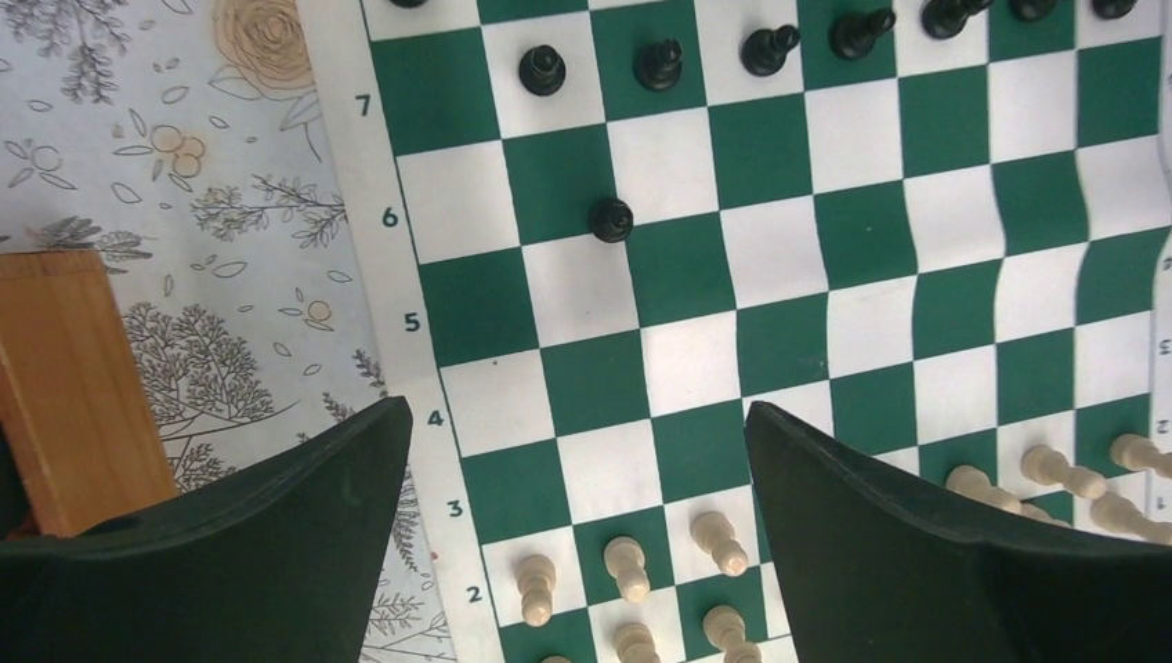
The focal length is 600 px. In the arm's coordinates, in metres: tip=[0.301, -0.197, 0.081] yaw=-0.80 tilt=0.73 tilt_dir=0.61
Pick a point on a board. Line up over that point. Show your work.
Board: pixel (360, 207)
Going straight down, the gripper lands at: (553, 358)
Offset right in the picture ≈ -0.066 m
Offset up in the picture ≈ 0.053 m
Picture right, in the arm's axes = (cos(yaw), sin(yaw)) = (cos(-0.80), sin(-0.80)) = (0.697, -0.717)
Picture up, in the arm's axes = (-sin(yaw), cos(yaw)) = (0.717, 0.697)
Move = offset right × picture right + offset up × picture up = -0.066 × (0.697, -0.717) + 0.053 × (0.717, 0.697) = (-0.008, 0.084) m
Goal = tip + move = (0.301, -0.197) + (-0.008, 0.084) = (0.293, -0.113) m
Distance to move = √((-0.008)² + 0.084²) = 0.084 m
Already lined up (within 0.02 m)? 0.084 ≥ 0.02, so no
